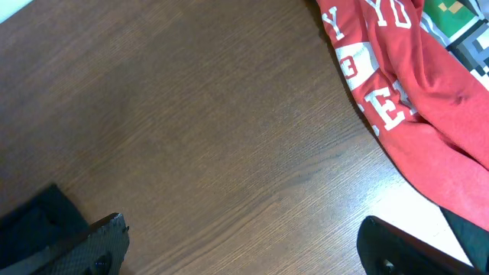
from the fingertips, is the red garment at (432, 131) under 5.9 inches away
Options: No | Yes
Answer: No
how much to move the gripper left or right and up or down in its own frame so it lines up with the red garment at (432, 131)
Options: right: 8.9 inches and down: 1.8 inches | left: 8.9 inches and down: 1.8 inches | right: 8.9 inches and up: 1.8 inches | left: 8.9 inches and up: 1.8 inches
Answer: right: 8.9 inches and down: 1.8 inches
